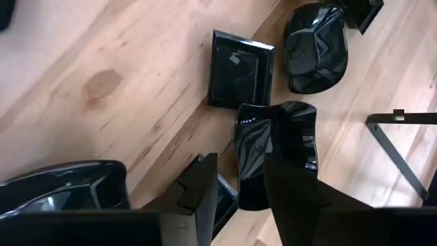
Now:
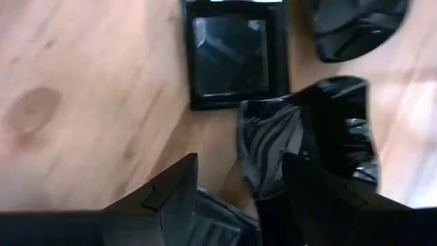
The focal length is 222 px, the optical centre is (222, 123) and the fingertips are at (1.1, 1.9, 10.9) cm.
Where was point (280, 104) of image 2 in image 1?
[261, 113]
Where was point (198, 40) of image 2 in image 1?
[217, 61]
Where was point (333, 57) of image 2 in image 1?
[299, 89]
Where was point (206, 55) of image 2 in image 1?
[220, 71]
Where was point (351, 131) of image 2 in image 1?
[305, 145]
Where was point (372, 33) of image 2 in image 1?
[323, 81]
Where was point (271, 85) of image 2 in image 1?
[256, 100]
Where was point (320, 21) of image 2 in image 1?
[292, 67]
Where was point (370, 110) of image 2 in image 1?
[317, 133]
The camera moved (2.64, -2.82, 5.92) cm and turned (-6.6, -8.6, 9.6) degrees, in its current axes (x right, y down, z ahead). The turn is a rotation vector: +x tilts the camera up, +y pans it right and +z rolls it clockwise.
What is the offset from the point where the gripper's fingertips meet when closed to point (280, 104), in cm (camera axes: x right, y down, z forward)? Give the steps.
Same point in image 1: (261, 113)
Lens distortion: small
With the camera's turn undone = (261, 113) rotated by (6.6, 8.6, -9.6) degrees = (293, 77)
Shift in y = 77 − 104 = -27 px
Pixels from centre = 77 − 123 = -46 px
Depth = (focal length × move down − pixels from centre × move ahead) / shift = (222 × (-2.82) − (-46) × 5.92) / (-27) = (-626.04 − (-272.32)) / (-27) = -353.72 / (-27) = 13.1 cm
Right of the camera = (x − centre x) × depth / focal length = (280 − 222) × 13.1 / 222 = 3.4 cm
Down from the camera = (y − centre y) × depth / focal length = (104 − 123) × 13.1 / 222 = -1.1 cm
Offset = (right, down, depth) − fingertips = (3.4, -1.1, 13.1) − (1.1, 1.9, 10.9) = (2.3, -3.0, 2.2) cm
Between the fingers? no
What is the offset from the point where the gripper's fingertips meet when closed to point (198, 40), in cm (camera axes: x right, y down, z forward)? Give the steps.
Same point in image 1: (217, 61)
Lens distortion: small
With the camera's turn undone = (217, 61) rotated by (6.6, 8.6, -9.6) degrees = (238, 31)
Shift in x = 238 − 198 = 40 px
Pixels from centre = 238 − 222 = 16 px
Depth = (focal length × move right − pixels from centre × move ahead) / shift = (222 × 2.64 − 16 × 5.92) / 40 = (586.08 − 94.72) / 40 = 491.36 / 40 = 12.3 cm
Right of the camera = (x − centre x) × depth / focal length = (198 − 222) × 12.3 / 222 = -1.3 cm
Down from the camera = (y − centre y) × depth / focal length = (40 − 123) × 12.3 / 222 = -4.6 cm
Offset = (right, down, depth) − fingertips = (-1.3, -4.6, 12.3) − (1.1, 1.9, 10.9) = (-2.4, -6.5, 1.4) cm
Between the fingers? no
